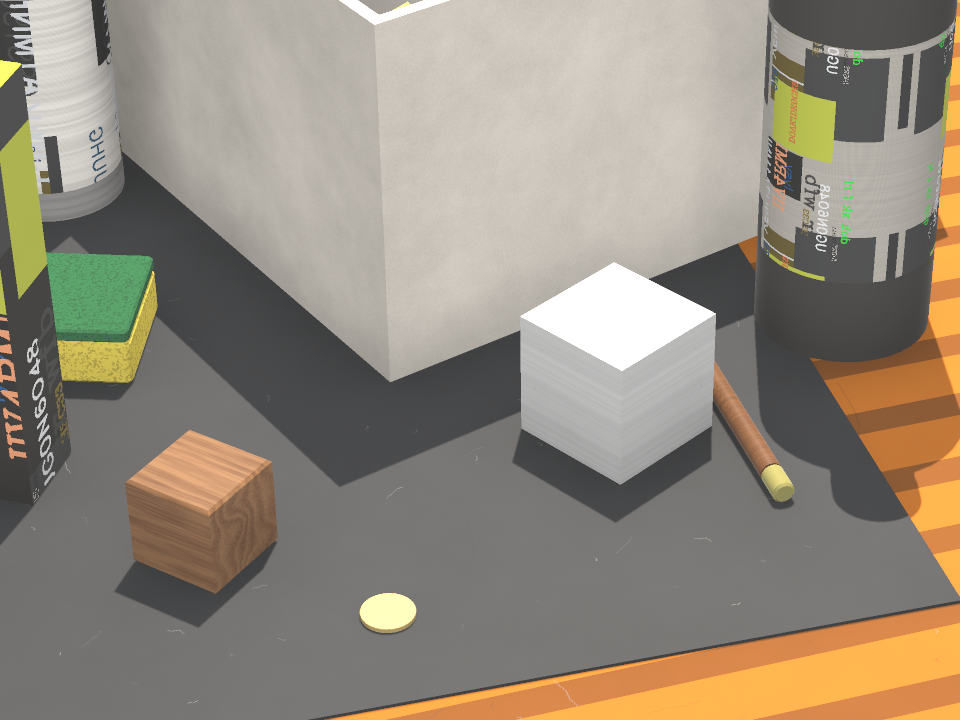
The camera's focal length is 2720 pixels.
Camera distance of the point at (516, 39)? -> Approximately 110.5 cm.
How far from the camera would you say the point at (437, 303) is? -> The camera is 115.0 cm from the point at (437, 303).
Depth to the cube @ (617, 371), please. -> Its depth is about 106.5 cm.
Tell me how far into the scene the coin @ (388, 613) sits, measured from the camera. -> Close to 102.7 cm.
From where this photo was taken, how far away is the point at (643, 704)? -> Approximately 98.8 cm.
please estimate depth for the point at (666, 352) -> The camera is 108.0 cm from the point at (666, 352).
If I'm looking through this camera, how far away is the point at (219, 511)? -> Around 102.4 cm.
